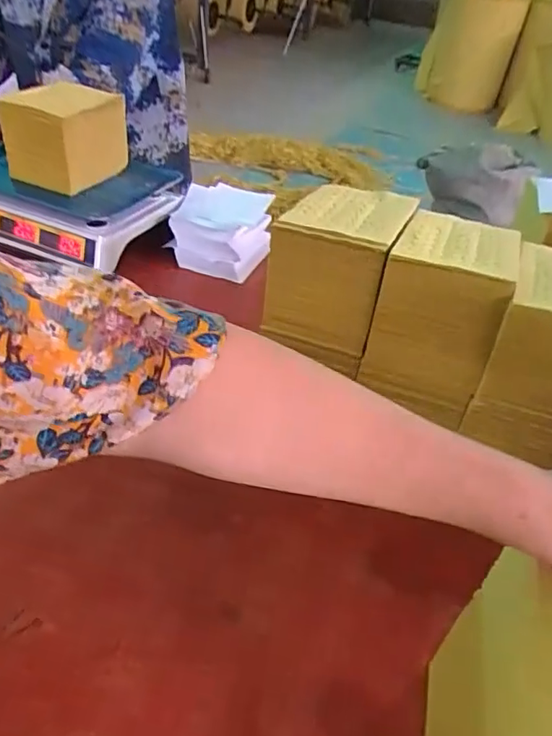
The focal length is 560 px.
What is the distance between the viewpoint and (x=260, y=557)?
532mm

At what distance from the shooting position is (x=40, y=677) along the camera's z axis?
40.9 cm

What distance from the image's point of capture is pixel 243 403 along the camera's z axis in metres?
0.29

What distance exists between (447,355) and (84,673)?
0.43m

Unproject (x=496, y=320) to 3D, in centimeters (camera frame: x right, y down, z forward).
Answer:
(20.6, -4.4, 52.6)

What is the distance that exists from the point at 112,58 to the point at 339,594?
3.407 feet

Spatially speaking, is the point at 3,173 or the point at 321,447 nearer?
the point at 321,447

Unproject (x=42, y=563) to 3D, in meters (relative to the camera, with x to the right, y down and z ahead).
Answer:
(-0.206, 0.173, 0.488)

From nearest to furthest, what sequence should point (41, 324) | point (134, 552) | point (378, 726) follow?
point (41, 324), point (378, 726), point (134, 552)

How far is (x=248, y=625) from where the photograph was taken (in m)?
0.47

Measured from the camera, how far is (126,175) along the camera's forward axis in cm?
92.8

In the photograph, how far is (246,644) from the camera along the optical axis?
1.499ft

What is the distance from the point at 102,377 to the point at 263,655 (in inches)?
11.83

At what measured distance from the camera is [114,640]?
444mm

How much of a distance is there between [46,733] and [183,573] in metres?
0.16

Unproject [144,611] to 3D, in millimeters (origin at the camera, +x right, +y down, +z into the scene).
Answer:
(-112, 209, 472)

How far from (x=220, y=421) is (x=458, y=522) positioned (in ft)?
0.44

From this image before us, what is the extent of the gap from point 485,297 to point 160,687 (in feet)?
1.41

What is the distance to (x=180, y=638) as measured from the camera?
1.495ft

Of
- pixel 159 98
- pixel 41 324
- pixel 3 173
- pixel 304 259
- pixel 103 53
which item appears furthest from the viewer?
pixel 159 98

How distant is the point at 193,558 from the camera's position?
1.714 feet

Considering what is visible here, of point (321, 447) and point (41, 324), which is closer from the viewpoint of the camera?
point (41, 324)

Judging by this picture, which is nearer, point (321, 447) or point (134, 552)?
point (321, 447)
